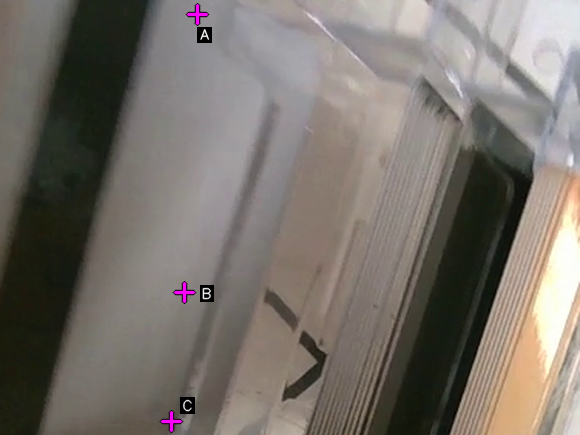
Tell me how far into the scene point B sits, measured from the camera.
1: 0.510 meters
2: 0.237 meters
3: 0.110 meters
3
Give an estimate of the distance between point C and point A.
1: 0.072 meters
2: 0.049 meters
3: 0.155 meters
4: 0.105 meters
1
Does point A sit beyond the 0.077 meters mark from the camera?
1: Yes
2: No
1
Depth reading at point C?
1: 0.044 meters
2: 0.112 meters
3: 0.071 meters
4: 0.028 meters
2
